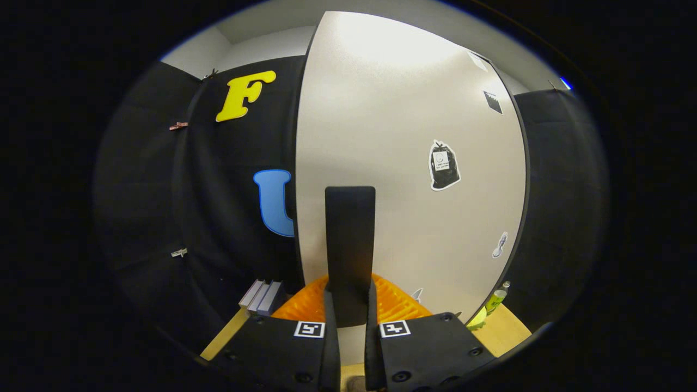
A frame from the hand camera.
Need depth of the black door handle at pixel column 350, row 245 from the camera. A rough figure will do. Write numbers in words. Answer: eleven centimetres
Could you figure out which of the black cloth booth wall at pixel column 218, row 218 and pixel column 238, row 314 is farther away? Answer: the black cloth booth wall at pixel column 218, row 218
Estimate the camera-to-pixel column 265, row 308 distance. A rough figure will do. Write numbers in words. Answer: thirty centimetres
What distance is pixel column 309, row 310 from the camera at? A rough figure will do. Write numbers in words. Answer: nine centimetres
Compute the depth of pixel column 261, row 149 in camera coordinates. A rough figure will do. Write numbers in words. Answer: fifty-eight centimetres
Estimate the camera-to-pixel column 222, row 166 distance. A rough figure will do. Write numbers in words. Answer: fifty-six centimetres
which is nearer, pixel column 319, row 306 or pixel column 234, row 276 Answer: pixel column 319, row 306
